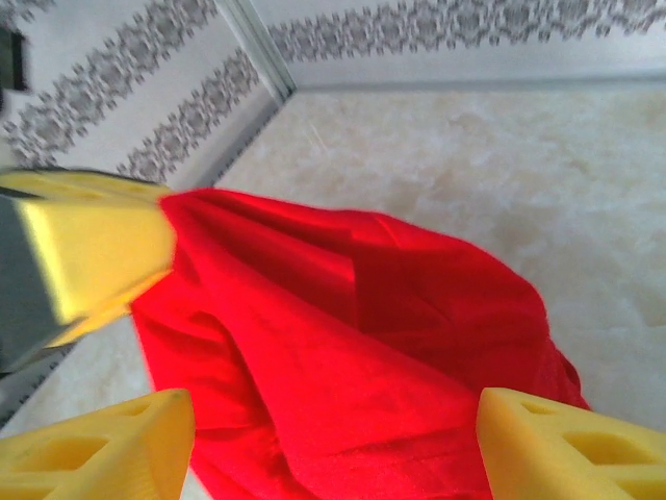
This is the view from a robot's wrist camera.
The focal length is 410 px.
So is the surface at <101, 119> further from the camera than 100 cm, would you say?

No.

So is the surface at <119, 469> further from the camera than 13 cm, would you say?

No.

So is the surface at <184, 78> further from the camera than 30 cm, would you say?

Yes.

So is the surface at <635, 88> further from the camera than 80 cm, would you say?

No.

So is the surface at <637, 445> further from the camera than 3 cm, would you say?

Yes.

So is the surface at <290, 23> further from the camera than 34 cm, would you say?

Yes.

